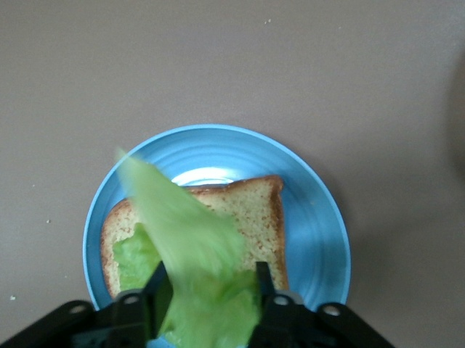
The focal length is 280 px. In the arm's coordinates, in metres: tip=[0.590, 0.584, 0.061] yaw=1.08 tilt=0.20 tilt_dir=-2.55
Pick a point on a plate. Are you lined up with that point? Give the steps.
Plate: at (320, 239)
Spot straight below the gripper: (215, 277)
Error right in the picture ≈ 0.066 m
Error up in the picture ≈ 0.010 m
Picture right, in the arm's axes = (cos(yaw), sin(yaw)) = (cos(1.08), sin(1.08)) = (0.471, 0.882)
Picture up, in the arm's axes = (-sin(yaw), cos(yaw)) = (-0.882, 0.471)
Move = error right · picture right + error up · picture up = 0.066 · (0.471, 0.882) + 0.010 · (-0.882, 0.471) = (0.022, 0.063) m
New position = tip + move = (0.590, 0.584) + (0.022, 0.063) = (0.612, 0.647) m
Distance to move = √(0.022² + 0.063²) = 0.067 m
Lined up (within 0.02 m)? 0.067 ≥ 0.02, so no
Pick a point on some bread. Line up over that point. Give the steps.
Bread: at (254, 210)
Spot straight below the gripper: (215, 277)
Error right in the picture ≈ 0.020 m
Error up in the picture ≈ 0.033 m
Picture right, in the arm's axes = (cos(yaw), sin(yaw)) = (cos(1.08), sin(1.08)) = (0.471, 0.882)
Picture up, in the arm's axes = (-sin(yaw), cos(yaw)) = (-0.882, 0.471)
Move = error right · picture right + error up · picture up = 0.020 · (0.471, 0.882) + 0.033 · (-0.882, 0.471) = (-0.020, 0.033) m
New position = tip + move = (0.590, 0.584) + (-0.020, 0.033) = (0.570, 0.617) m
Distance to move = √((-0.020)² + 0.033²) = 0.039 m
Lined up already (within 0.02 m)? 0.039 ≥ 0.02, so no
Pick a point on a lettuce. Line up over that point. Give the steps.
Lettuce: at (189, 232)
Spot straight below the gripper: (215, 277)
Error right in the picture ≈ -0.011 m
Error up in the picture ≈ 0.028 m
Picture right, in the arm's axes = (cos(yaw), sin(yaw)) = (cos(1.08), sin(1.08)) = (0.471, 0.882)
Picture up, in the arm's axes = (-sin(yaw), cos(yaw)) = (-0.882, 0.471)
Move = error right · picture right + error up · picture up = -0.011 · (0.471, 0.882) + 0.028 · (-0.882, 0.471) = (-0.030, 0.003) m
New position = tip + move = (0.590, 0.584) + (-0.030, 0.003) = (0.560, 0.587) m
Distance to move = √((-0.030)² + 0.003²) = 0.030 m
Lined up already (within 0.02 m)? 0.030 ≥ 0.02, so no
